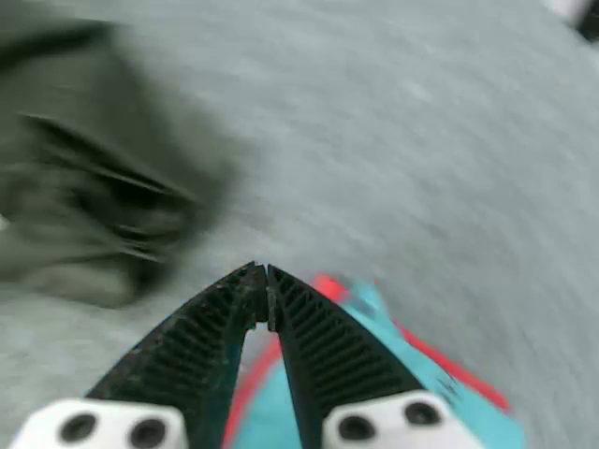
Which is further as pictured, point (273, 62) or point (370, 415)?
point (273, 62)

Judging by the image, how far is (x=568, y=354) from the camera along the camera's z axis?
0.321m

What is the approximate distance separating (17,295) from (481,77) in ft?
1.004

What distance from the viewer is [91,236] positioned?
226 millimetres

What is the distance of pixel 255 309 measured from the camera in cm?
12.6

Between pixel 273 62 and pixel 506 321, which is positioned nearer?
pixel 273 62

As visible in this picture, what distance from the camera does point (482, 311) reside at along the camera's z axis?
0.298 meters

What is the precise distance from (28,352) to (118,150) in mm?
124

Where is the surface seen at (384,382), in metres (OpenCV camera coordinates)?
(0.018, 0.033, 0.087)

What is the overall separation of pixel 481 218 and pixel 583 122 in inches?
4.07

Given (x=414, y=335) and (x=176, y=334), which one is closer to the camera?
(x=176, y=334)

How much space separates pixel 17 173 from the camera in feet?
0.701

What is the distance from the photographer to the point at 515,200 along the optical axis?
0.965ft

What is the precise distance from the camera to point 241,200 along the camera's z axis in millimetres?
251

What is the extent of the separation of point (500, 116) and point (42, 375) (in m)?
0.321

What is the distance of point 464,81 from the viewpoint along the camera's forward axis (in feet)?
0.906

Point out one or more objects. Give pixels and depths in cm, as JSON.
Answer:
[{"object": "teal shirt", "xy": [374, 310], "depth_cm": 24.8}, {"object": "olive shirt", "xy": [85, 215], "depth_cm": 22.2}]

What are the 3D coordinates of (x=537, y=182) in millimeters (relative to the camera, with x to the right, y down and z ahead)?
(169, -25, 297)
